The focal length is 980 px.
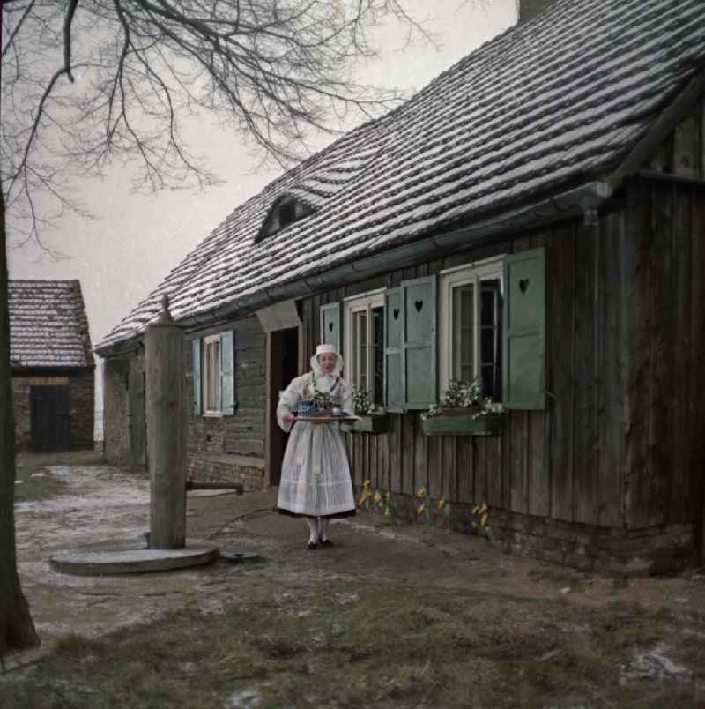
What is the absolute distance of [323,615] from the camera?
18.8 ft

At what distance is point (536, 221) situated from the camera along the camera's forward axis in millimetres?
7172

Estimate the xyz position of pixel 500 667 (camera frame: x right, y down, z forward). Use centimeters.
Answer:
(70, 148, 465)

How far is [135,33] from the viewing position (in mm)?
7551

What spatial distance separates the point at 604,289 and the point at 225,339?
29.7ft

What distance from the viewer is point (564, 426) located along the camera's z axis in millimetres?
7277

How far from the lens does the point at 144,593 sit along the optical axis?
21.3 ft

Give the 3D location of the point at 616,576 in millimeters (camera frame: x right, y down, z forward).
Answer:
(1818, 1526, 6758)

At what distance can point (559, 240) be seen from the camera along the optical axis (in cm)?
737

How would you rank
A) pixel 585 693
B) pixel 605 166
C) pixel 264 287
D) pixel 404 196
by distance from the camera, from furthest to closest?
1. pixel 264 287
2. pixel 404 196
3. pixel 605 166
4. pixel 585 693

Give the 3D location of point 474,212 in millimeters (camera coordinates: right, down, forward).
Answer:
(973, -1128, 7824)

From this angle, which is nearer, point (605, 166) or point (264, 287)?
point (605, 166)

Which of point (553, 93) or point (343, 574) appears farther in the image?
point (553, 93)

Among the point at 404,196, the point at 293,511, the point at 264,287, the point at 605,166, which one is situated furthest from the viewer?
the point at 264,287

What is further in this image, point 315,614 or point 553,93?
point 553,93

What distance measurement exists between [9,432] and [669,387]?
444 centimetres

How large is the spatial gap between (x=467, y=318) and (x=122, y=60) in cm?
367

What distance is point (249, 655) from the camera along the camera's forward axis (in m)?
4.89

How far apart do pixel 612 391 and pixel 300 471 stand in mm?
2909

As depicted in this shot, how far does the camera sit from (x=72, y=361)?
27.1m

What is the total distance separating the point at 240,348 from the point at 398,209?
5.34 m

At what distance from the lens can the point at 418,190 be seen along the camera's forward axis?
32.9 feet

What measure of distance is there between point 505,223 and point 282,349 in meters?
6.43
